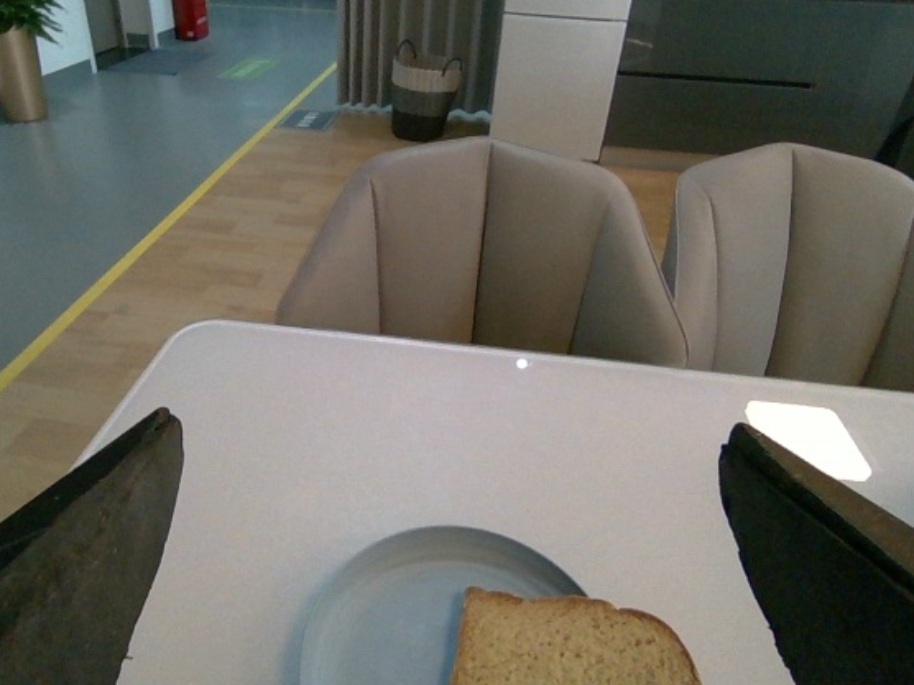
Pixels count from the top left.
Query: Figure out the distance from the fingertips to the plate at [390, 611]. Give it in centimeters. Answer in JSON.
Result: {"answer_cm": 38.4}
